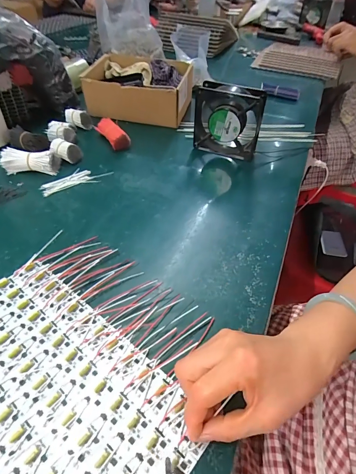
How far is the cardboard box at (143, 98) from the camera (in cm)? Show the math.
Edge pixels: (80, 80), (191, 96)
Real span ≈ 25.7 cm
Span in the image = sqrt((191 - 80)^2 + (96 - 80)^2) = 112 px
Focal length ≈ 300 px
Distance = focal length * real span / span in the image = 300 * 25.7 / 112 = 68.8 cm
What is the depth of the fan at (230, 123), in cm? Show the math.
Edge pixels: (233, 84), (219, 155)
Real span ≈ 13.6 cm
Span in the image = sqrt((233 - 219)^2 + (155 - 84)^2) = 72 px
Distance = focal length * real span / span in the image = 300 * 13.6 / 72 = 56.7 cm
